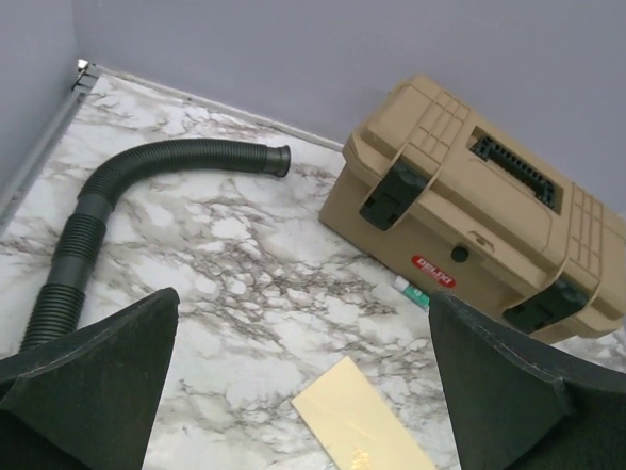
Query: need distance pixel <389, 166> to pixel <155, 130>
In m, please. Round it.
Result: roughly 0.40 m
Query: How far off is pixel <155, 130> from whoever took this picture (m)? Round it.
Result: Depth: 0.69 m.
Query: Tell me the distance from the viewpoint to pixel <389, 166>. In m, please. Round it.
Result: 0.54 m, roughly.
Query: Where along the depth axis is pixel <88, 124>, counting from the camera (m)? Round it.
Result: 0.65 m, roughly.
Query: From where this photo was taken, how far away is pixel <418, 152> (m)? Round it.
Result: About 0.54 m.
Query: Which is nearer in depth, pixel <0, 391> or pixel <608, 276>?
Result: Pixel <0, 391> is closest.
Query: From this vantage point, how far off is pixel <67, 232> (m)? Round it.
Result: It's roughly 0.49 m from the lens.
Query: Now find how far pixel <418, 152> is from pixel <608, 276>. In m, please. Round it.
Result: They're about 0.31 m apart.
